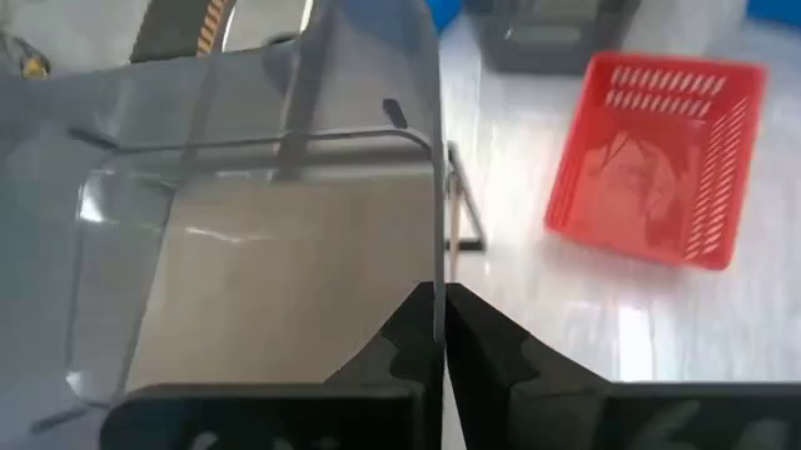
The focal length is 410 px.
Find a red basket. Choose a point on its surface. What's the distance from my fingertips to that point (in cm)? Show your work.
Where the fingertips would meet: pixel (441, 299), depth ≈ 11.0 cm
Red basket: pixel (648, 188), depth ≈ 34.5 cm
Forward = object depth − fingertip depth = 34.5 − 11.0 = 23.5 cm
Right of the fingertips ≈ 20.0 cm
Down from the fingertips ≈ -5.4 cm
Distance = √(forward² + right² + down²) = √(23.5² + 20.0² + (-5.4)²) = 31.3 cm
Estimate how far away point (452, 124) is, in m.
0.422
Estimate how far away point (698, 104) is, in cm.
34.4
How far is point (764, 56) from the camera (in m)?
0.347
